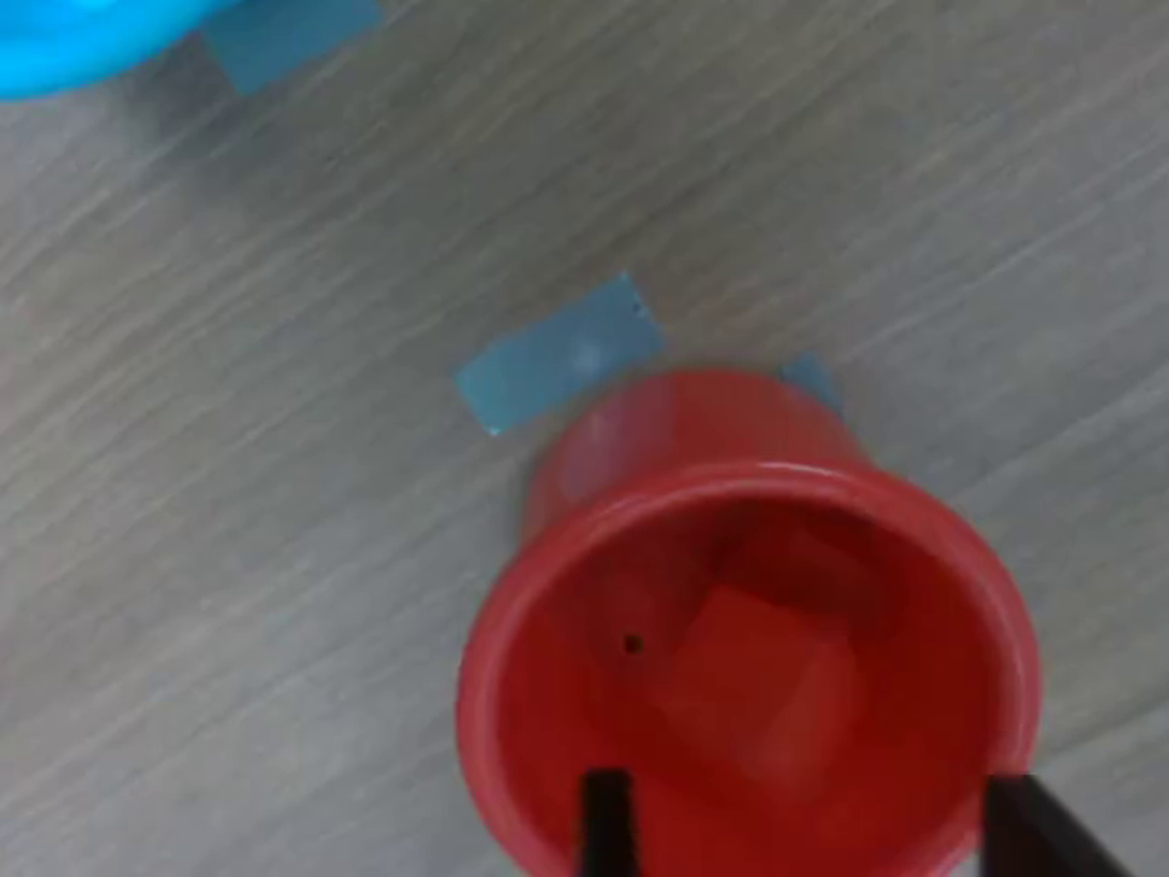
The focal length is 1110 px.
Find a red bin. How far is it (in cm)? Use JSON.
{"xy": [737, 616], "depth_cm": 25.2}
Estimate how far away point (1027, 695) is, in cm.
18.3
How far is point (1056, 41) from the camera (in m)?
0.21
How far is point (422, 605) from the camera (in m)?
0.26
